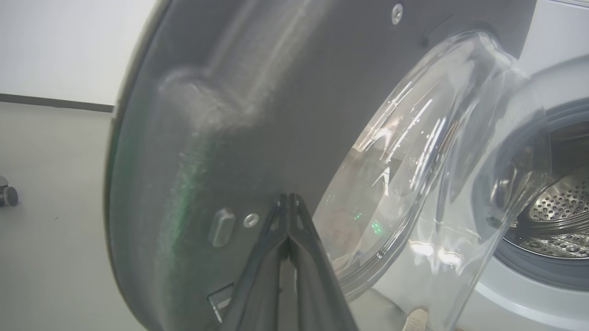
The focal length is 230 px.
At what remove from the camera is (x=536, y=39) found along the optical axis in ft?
0.93
